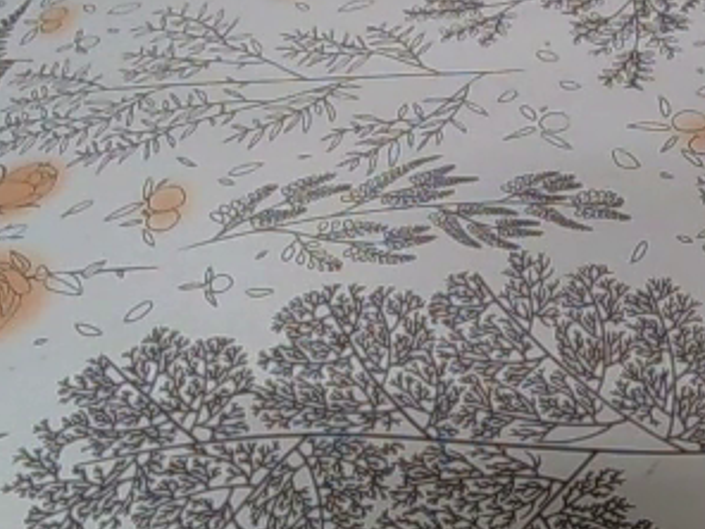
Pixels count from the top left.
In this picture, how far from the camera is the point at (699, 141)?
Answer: I'd estimate 0.235 meters.
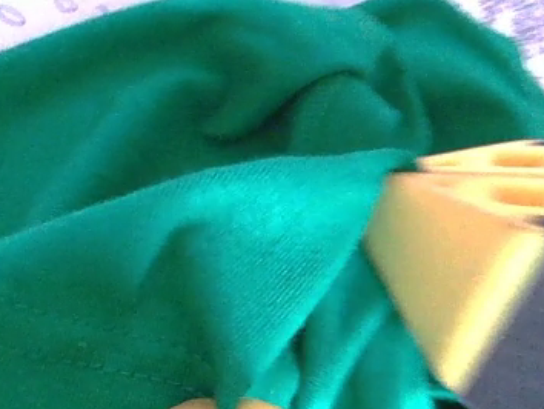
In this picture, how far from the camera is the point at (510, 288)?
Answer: I'd estimate 0.099 meters.
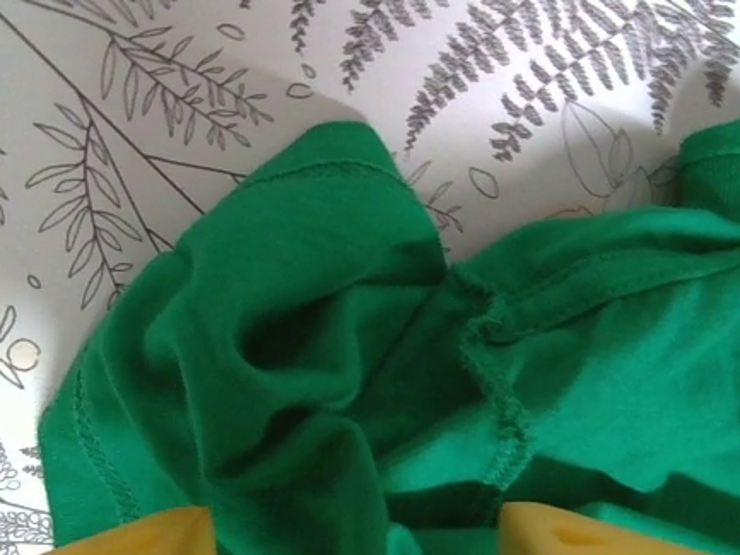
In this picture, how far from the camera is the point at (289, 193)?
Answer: I'd estimate 0.126 meters.
